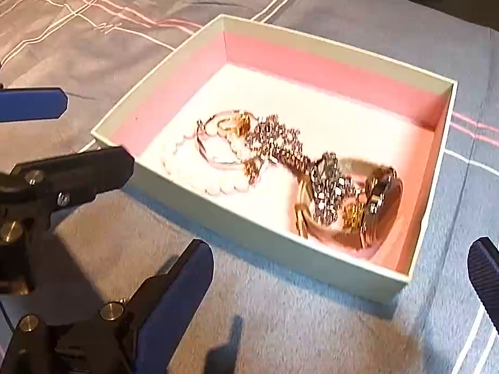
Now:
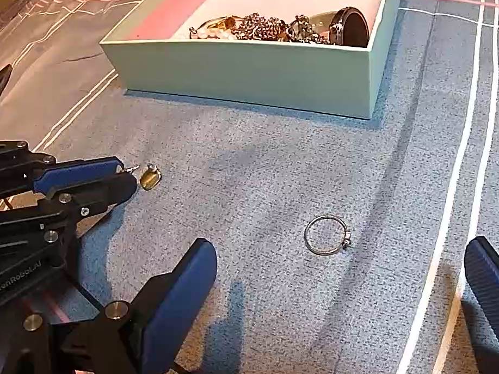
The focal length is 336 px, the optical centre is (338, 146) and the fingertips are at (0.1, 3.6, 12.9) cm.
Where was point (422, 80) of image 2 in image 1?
[444, 262]
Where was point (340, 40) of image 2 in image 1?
[374, 222]
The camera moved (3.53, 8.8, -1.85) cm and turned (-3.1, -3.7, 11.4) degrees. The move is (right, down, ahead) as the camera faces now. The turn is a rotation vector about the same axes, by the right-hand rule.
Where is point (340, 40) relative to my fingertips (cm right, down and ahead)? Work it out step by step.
Same point in image 1: (374, 222)
Lens distortion: small
With the camera's turn undone = (374, 222) rotated by (3.1, 3.7, -11.4) degrees = (408, 193)
Disparity in y = 193 - 40 = 153 px
Pixels from centre = 193 - 146 = 47 px
Depth = (focal length · move down - pixels from centre · move ahead) / disparity = (336 · 8.8 - 47 · (-1.85)) / 153 = (2956.8 - (-86.95)) / 153 = 3043.75 / 153 = 19.9 cm
Right of the camera ≈ 0.2 cm
Down from the camera ≈ -6.5 cm
From the fingertips = (right, down, depth) - fingertips = (0.2, -6.5, 19.9) - (0.1, 3.6, 12.9) = (0.1, -10.1, 7.0) cm
Is that point where the fingertips would close? no
